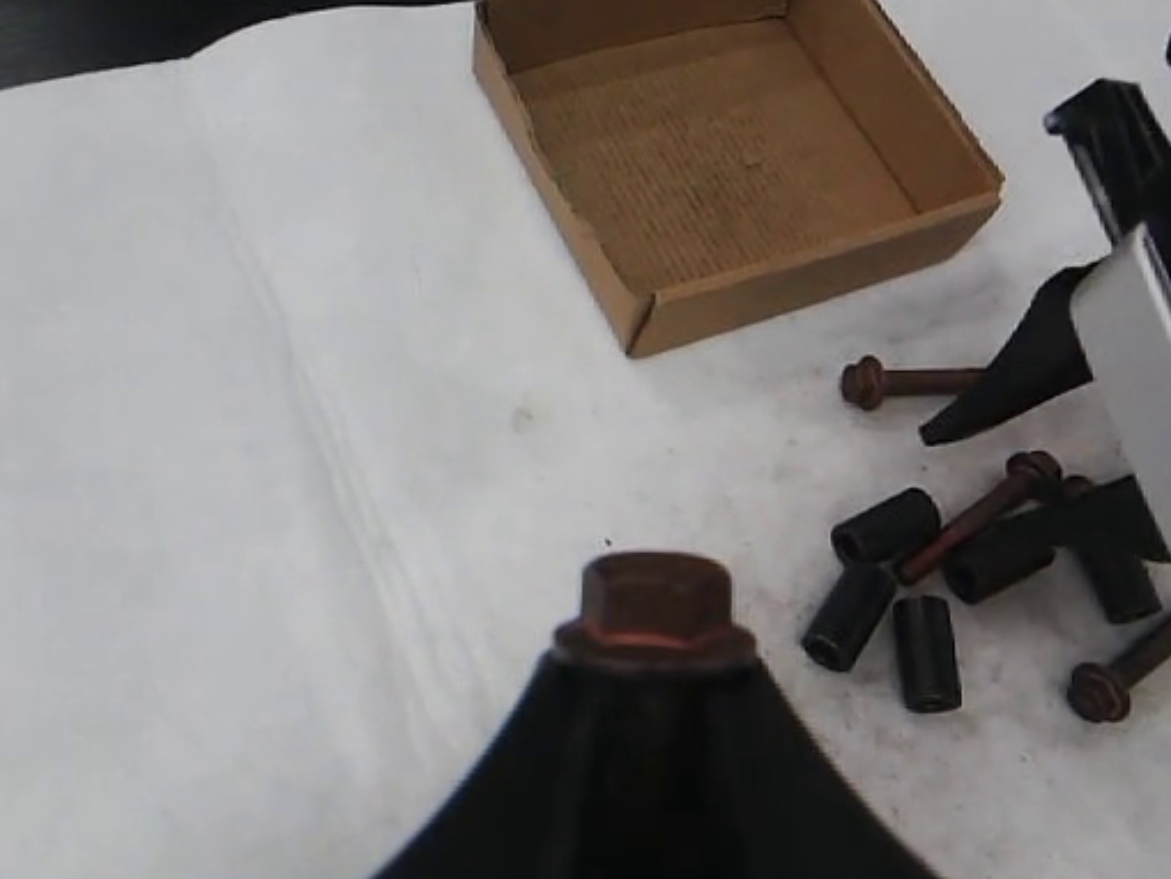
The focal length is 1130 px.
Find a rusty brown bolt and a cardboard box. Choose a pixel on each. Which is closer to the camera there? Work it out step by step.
Rusty brown bolt: at (868, 383), depth ≈ 40.6 cm
Cardboard box: at (746, 153), depth ≈ 46.9 cm
Comparison: 40.6 < 46.9
Closer to the camera: rusty brown bolt
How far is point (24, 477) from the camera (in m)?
0.348
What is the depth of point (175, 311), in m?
0.385
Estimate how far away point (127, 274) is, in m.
0.388
